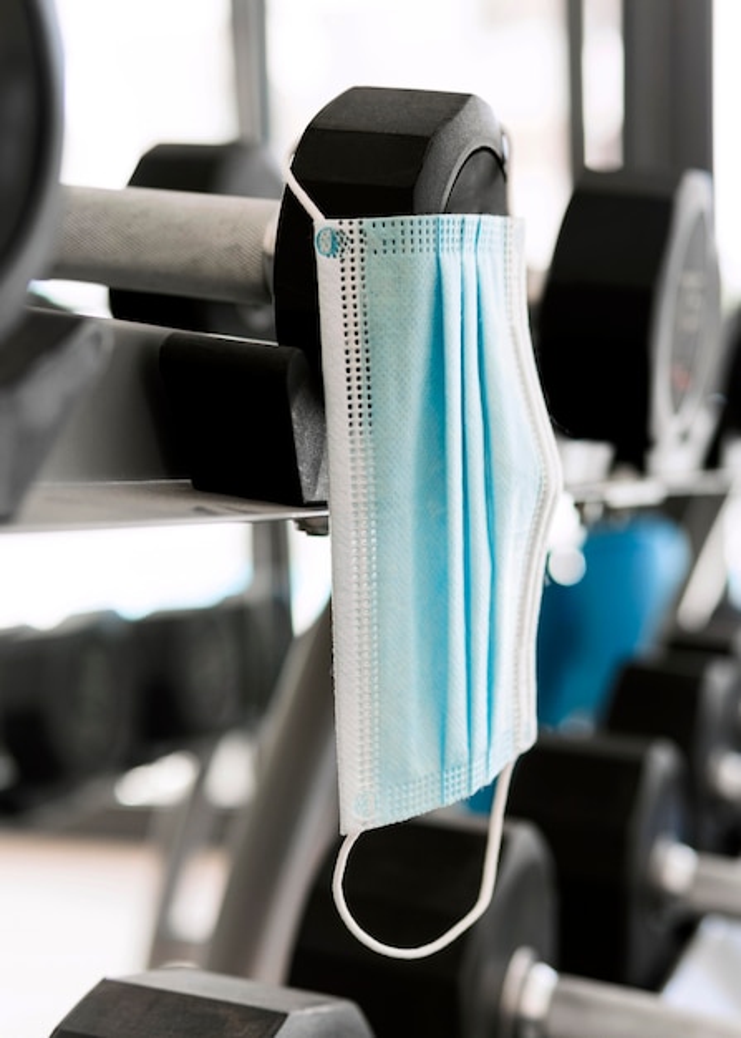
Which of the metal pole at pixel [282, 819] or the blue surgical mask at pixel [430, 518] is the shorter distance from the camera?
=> The blue surgical mask is closest.
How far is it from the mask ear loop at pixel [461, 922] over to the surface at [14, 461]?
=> Estimated: 24.7 cm.
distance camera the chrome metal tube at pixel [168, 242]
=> It's about 65.9 cm away.
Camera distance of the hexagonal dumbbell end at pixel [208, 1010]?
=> I'd say 64.1 cm.
